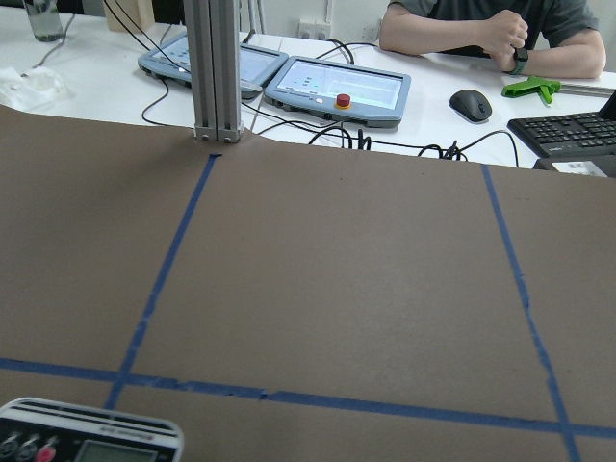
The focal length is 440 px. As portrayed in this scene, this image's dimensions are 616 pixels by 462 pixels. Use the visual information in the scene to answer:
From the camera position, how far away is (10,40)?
1100 mm

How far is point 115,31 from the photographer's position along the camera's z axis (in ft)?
3.889

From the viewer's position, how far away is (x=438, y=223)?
571 millimetres

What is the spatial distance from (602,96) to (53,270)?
1.250 metres

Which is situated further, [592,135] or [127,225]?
[592,135]

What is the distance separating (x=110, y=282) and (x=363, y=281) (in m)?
0.268

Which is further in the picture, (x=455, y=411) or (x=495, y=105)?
(x=495, y=105)

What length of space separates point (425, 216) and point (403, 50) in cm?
77.4

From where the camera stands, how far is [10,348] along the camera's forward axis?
400 millimetres

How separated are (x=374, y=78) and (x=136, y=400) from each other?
869mm

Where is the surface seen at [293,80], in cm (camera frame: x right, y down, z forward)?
(-3.6, -33.1, 98.6)

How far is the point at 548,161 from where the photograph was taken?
0.772 metres

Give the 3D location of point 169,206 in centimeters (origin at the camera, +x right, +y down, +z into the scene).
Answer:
(-17.3, -2.9, 55.3)

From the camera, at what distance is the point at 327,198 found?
0.588 meters

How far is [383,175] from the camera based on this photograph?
25.04 inches

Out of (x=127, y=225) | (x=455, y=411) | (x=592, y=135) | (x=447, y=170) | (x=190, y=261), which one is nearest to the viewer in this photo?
(x=455, y=411)

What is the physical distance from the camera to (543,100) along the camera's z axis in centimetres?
106.7

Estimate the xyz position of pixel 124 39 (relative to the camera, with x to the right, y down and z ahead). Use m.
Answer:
(-0.479, -0.493, 1.154)

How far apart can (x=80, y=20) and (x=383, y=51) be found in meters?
0.841

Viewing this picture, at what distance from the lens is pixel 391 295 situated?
18.92 inches

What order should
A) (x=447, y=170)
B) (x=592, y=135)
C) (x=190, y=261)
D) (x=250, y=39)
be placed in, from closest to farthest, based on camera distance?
(x=190, y=261), (x=447, y=170), (x=592, y=135), (x=250, y=39)

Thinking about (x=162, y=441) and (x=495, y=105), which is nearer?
(x=162, y=441)

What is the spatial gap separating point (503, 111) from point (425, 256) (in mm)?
652
